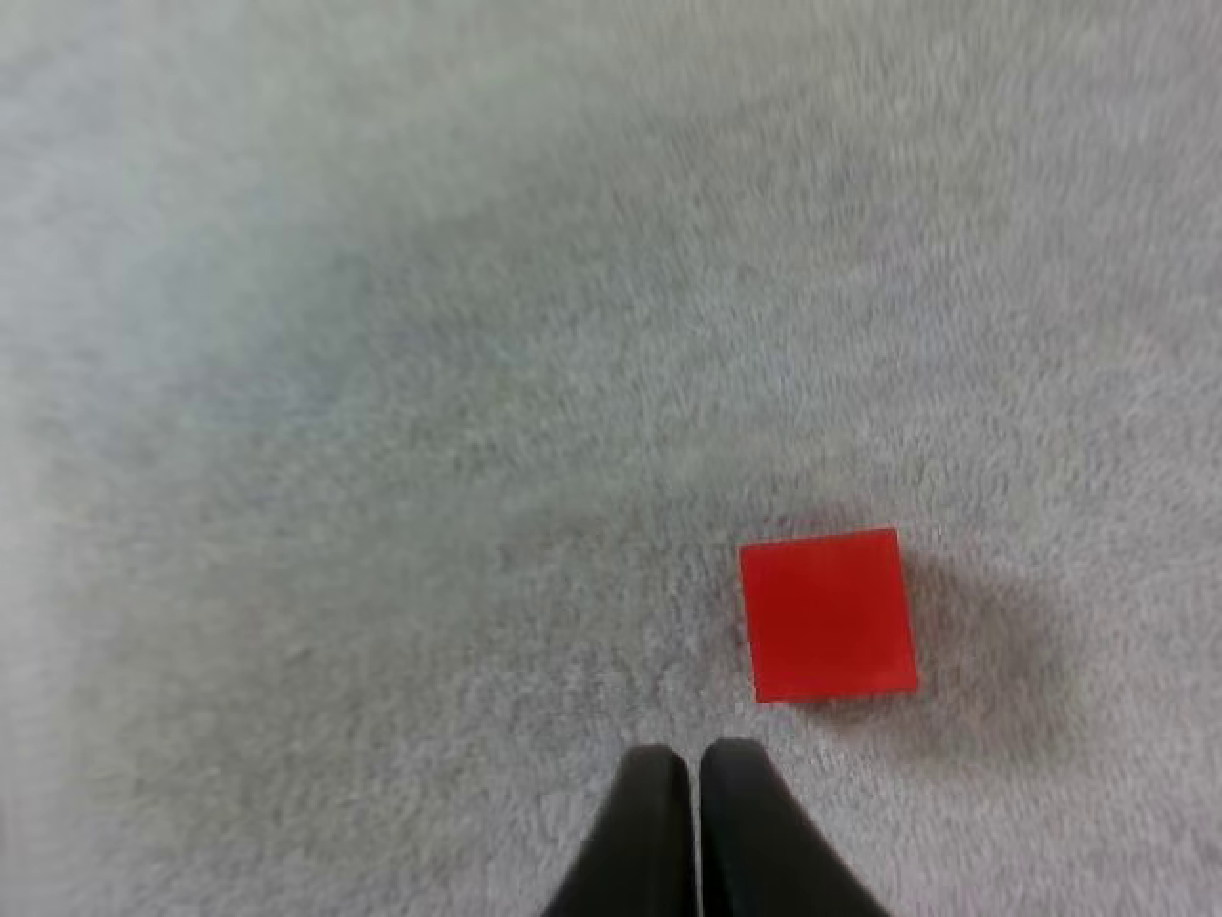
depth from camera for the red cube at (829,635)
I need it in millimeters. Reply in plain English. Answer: Its depth is about 279 mm.
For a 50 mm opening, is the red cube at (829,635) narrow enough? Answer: Yes
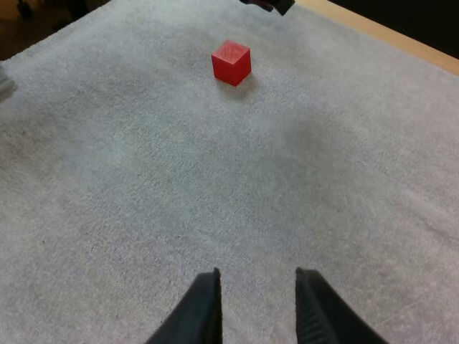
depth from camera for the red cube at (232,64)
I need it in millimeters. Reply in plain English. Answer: Its depth is about 585 mm.
